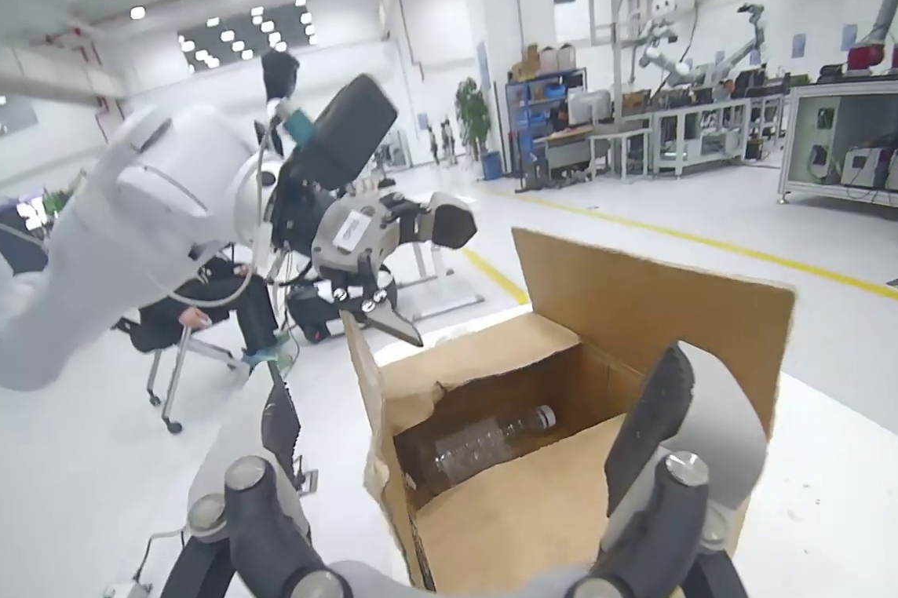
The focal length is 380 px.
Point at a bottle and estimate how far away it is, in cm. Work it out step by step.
Location: (458, 457)
Opposite edges: (424, 474), (553, 412)
Size in pixels = √((553 - 424)² + (474 - 412)²) = 143 px
Physical size ≈ 18.1 cm
Depth = focal length × physical size / size in pixels = 380 × 18.1 / 143 = 48.1 cm
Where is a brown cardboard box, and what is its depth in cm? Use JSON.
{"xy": [604, 316], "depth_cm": 35.1}
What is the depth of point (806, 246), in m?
2.215
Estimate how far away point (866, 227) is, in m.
2.252
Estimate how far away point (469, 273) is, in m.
2.926
